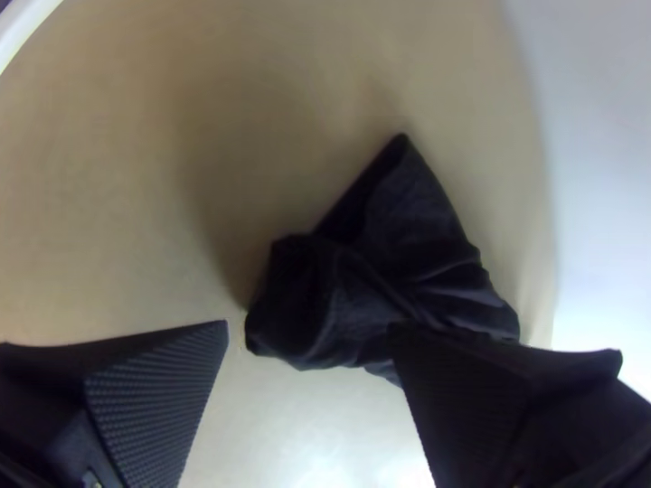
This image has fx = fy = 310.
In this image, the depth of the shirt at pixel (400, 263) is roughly 0.187 m.
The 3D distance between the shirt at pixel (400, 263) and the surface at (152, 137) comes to 0.155 m.
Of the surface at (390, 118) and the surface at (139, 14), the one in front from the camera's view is the surface at (139, 14).
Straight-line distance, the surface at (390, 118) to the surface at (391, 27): 0.066 m.
